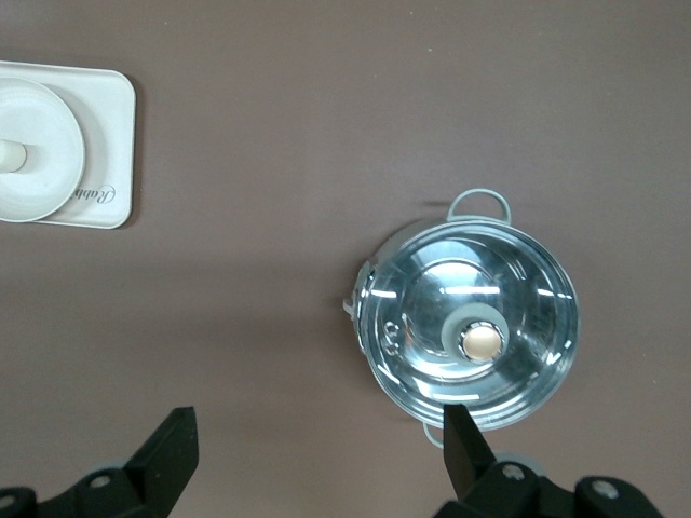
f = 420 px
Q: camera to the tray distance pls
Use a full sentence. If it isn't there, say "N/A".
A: The tray is at a depth of 59.2cm.
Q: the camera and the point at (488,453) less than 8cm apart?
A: No
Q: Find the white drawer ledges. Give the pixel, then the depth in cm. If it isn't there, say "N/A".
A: N/A
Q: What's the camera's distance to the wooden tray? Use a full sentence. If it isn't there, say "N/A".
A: N/A
